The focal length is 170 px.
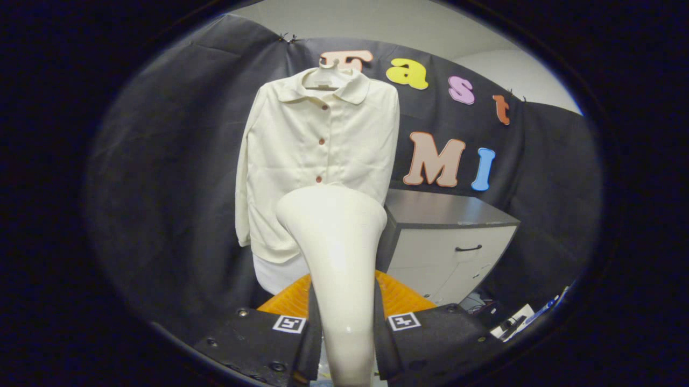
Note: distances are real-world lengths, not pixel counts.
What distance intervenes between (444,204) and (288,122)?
0.558 m

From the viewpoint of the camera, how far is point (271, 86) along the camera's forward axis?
0.341 meters

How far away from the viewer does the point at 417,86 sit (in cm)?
64.9

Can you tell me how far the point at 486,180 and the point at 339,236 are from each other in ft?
3.685

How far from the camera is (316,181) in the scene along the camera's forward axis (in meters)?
0.401

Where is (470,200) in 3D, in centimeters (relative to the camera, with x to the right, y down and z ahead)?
(54.8, 1.1, 64.9)

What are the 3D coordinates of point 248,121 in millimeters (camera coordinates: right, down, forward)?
(-270, -235, 363)

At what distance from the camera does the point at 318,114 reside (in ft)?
1.190

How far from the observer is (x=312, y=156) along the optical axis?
388 mm

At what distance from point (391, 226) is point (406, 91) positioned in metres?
0.757

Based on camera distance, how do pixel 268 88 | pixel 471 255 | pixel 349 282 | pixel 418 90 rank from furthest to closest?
pixel 418 90 → pixel 471 255 → pixel 268 88 → pixel 349 282

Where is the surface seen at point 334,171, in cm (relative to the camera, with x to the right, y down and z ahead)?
(-3.6, -7.0, 40.0)

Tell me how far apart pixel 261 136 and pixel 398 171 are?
2.136ft

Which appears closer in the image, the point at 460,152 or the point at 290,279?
the point at 290,279

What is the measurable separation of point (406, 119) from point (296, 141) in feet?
1.956

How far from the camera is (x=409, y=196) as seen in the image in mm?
585

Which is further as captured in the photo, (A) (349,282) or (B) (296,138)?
(B) (296,138)

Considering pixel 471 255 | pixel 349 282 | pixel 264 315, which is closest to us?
pixel 264 315

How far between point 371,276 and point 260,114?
1.536 feet

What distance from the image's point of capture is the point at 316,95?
352mm

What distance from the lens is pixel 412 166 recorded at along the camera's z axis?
0.813 m

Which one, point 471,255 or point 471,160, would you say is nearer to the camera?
point 471,255

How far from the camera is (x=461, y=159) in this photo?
2.585 feet
